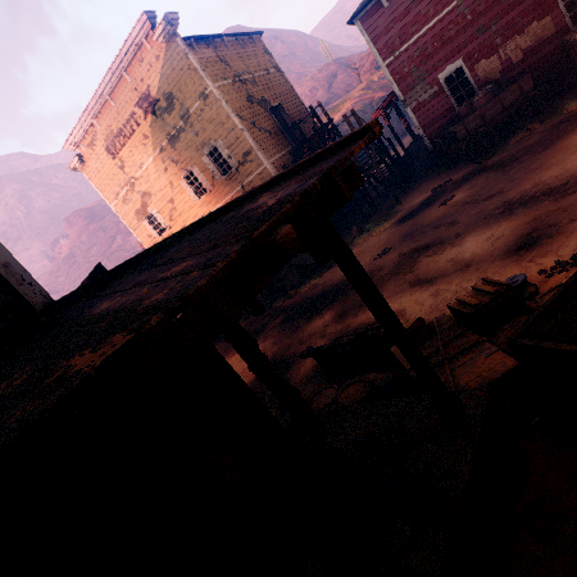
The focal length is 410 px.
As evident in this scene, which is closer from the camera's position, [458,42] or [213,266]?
[213,266]

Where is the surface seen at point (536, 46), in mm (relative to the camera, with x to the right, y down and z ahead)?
(8812, -8582, 16266)

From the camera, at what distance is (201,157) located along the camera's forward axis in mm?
20833

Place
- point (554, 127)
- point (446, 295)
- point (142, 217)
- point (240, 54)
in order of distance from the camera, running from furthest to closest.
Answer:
1. point (142, 217)
2. point (240, 54)
3. point (554, 127)
4. point (446, 295)

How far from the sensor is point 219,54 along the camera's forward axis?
67.6 ft

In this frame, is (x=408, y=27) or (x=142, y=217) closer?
(x=408, y=27)

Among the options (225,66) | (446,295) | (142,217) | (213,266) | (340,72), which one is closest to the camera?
(213,266)

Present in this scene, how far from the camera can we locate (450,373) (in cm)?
504

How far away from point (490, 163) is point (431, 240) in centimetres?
504

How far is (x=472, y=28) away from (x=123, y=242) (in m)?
72.4

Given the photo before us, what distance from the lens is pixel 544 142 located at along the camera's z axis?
13400 mm

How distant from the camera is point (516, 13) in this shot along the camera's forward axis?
52.6ft

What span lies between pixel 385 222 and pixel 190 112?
10.5 metres

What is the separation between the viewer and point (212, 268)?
2059 mm

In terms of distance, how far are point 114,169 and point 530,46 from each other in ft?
64.8

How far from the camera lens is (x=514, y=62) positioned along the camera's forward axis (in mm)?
16651

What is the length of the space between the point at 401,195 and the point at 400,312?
12089 mm

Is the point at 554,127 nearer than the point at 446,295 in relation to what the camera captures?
No

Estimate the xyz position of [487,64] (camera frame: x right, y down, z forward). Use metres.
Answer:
(7.44, -8.37, 16.96)

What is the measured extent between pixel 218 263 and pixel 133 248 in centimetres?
8054

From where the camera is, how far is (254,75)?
22.5 metres

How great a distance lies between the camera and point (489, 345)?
512 cm

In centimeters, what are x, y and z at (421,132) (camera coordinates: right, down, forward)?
(560, -661, 1880)
